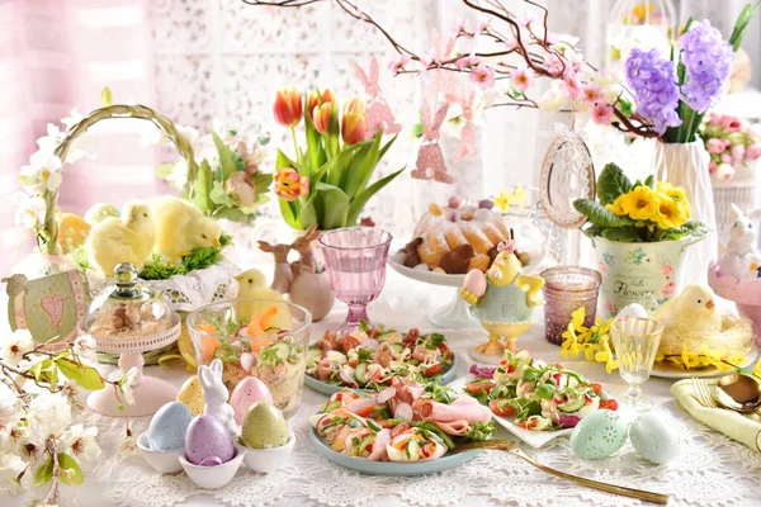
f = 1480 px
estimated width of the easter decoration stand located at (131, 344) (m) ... 0.11
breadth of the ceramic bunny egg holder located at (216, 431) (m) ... 0.15
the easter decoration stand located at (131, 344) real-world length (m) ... 0.17
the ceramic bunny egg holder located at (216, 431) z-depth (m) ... 1.47
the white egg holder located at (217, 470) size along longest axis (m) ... 0.14
